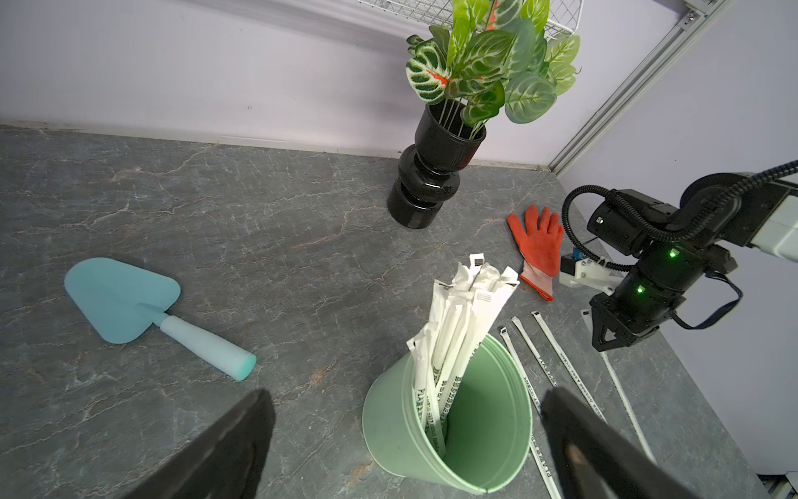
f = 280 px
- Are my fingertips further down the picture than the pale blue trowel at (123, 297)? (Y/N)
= Y
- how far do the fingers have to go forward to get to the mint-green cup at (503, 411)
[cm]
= 8.0
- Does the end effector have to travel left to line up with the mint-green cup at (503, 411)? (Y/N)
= N
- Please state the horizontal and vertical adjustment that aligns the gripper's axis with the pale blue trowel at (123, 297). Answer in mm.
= 294 to the left; 90 down
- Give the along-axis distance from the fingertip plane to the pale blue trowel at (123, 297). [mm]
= 178
